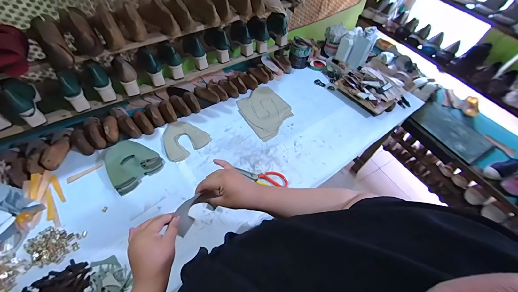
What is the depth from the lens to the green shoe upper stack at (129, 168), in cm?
80.5
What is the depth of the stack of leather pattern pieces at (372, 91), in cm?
109.9
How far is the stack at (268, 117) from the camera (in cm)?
101.3
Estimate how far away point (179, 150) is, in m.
0.894
